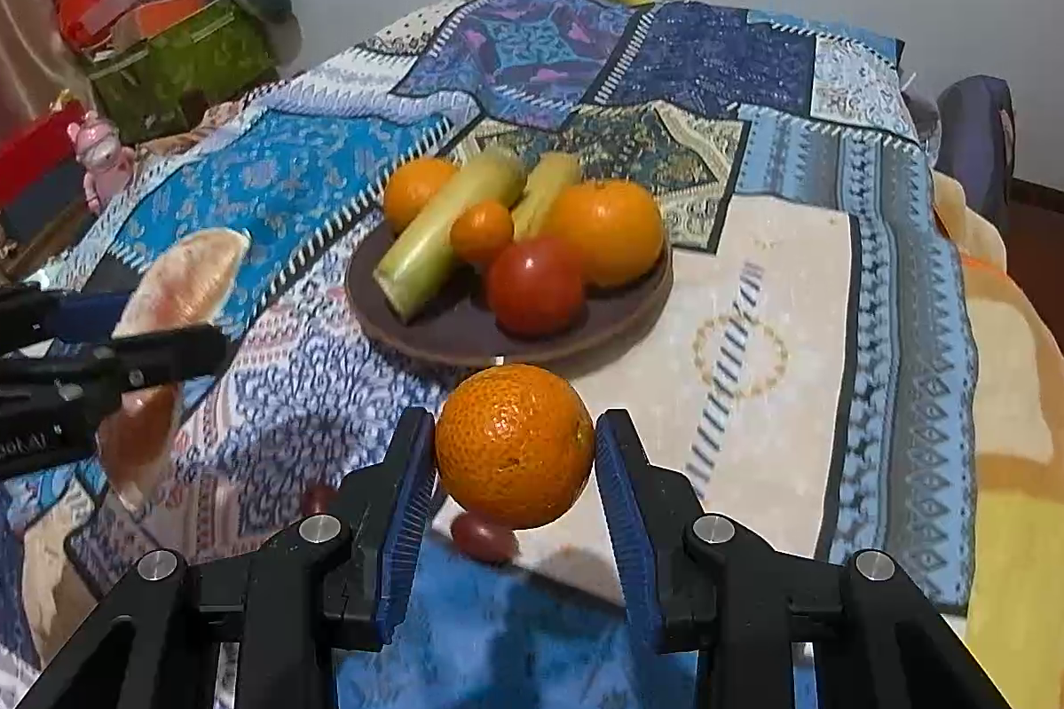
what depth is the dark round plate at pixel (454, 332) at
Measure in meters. 0.294 m
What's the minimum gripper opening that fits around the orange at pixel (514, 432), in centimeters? 3.5 cm
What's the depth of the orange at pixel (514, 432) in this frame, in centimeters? 11.1 cm
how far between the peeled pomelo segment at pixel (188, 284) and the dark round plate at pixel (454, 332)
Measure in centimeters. 15.1 cm
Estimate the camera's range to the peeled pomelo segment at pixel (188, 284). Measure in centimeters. 17.1 cm
